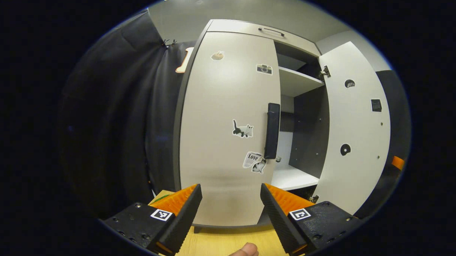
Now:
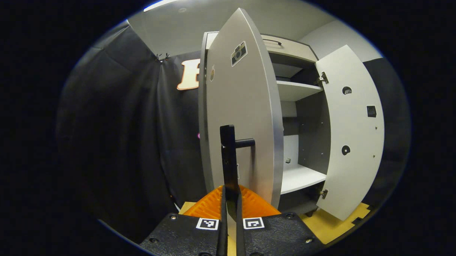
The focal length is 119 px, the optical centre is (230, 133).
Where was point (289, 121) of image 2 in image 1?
[285, 117]
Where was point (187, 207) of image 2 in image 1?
[159, 197]
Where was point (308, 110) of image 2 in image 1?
[306, 108]
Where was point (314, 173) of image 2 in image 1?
[305, 175]
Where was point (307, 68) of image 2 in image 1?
[310, 63]
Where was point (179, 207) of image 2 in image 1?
[156, 194]
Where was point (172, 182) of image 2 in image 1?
[153, 166]
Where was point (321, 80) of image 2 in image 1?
[323, 74]
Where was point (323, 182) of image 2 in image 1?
[314, 186]
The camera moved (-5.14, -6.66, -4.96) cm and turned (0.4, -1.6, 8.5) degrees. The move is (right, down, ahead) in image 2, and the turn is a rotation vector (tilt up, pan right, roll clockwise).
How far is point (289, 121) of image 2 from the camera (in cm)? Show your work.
In image 1: (285, 117)
Lens distortion: too large to triangulate
Depth ≈ 67.7 cm
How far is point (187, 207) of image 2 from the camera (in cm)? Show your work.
In image 1: (159, 197)
Lens distortion: too large to triangulate
Depth ≈ 70.8 cm
